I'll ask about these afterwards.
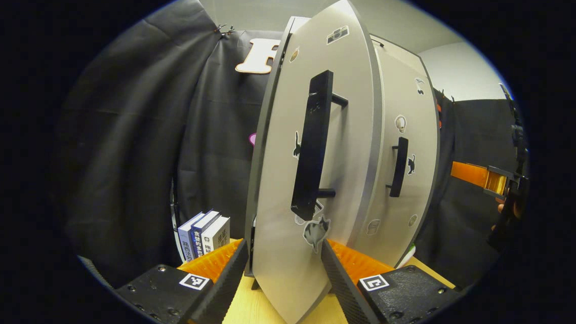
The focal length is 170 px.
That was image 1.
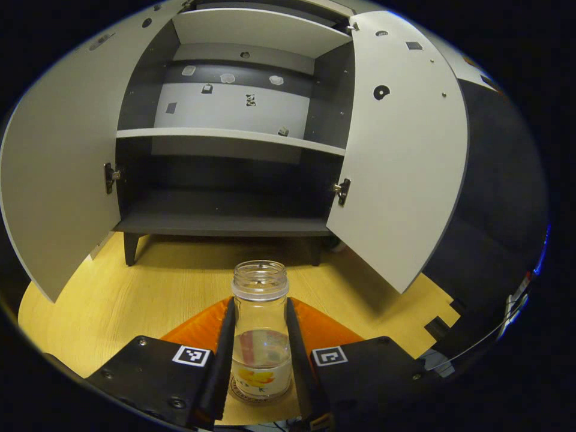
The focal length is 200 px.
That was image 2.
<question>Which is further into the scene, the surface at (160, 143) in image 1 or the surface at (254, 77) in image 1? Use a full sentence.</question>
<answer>Of the two, the surface at (160, 143) in image 1 and the surface at (254, 77) in image 1, the farther is the surface at (254, 77) in image 1.</answer>
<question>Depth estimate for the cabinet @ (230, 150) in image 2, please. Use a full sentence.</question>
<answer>The distance between the lens and the cabinet @ (230, 150) in image 2 is 49.2 cm.</answer>
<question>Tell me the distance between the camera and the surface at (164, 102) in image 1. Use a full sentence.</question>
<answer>Measured from the camera, the surface at (164, 102) in image 1 is 42.8 cm away.</answer>
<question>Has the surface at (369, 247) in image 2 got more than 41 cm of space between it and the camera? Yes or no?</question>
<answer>No.</answer>
